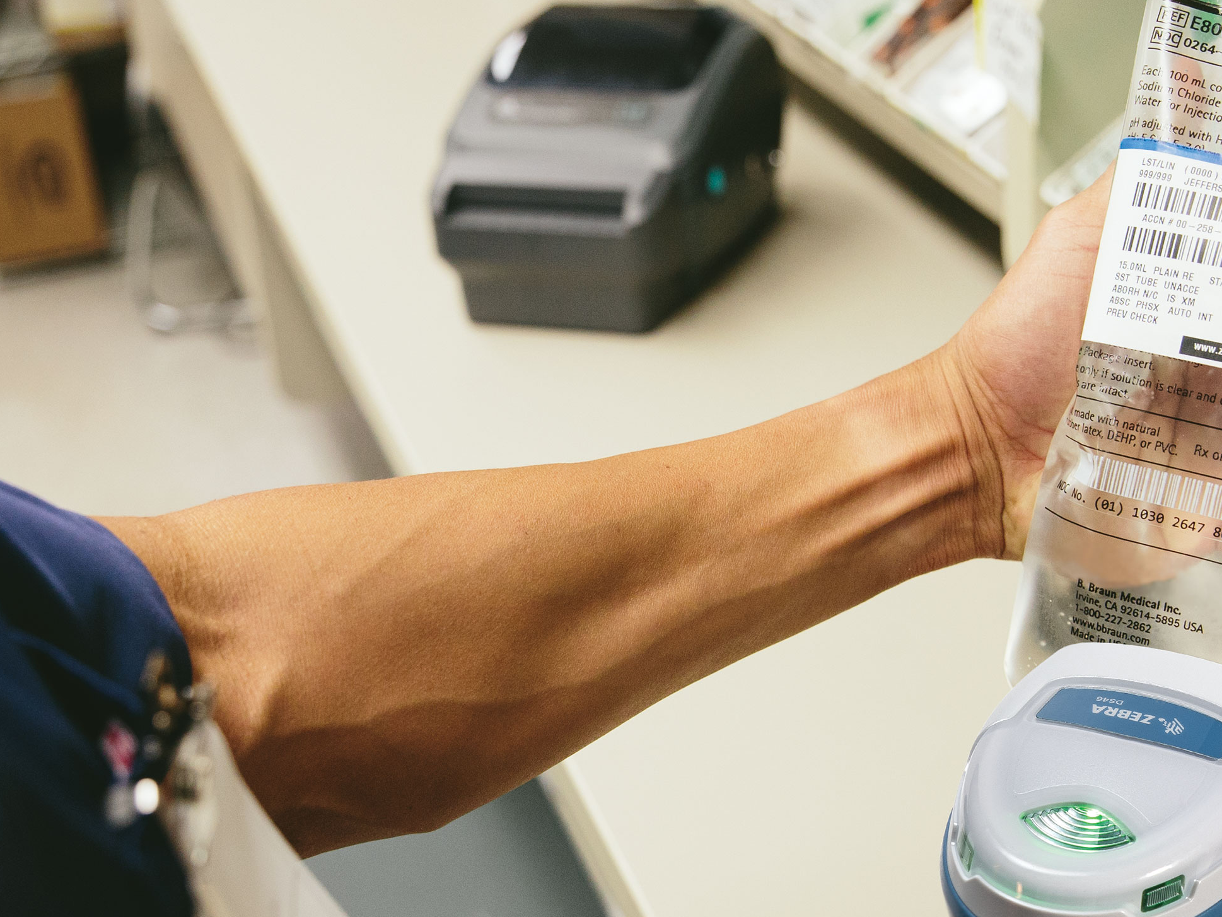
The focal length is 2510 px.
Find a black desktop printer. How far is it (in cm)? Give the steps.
Position in the image: (608, 166)
Edges: (468, 284), (763, 35)
Apparent size = sqrt((763 - 468)^2 + (284 - 35)^2) = 386 px
Physical size ≈ 20.5 cm
Distance from the camera = focal length * physical size / apparent size = 2510 * 20.5 / 386 = 133.3 cm
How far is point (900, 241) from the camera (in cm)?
140.9
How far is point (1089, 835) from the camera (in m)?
0.719
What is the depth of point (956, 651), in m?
1.052
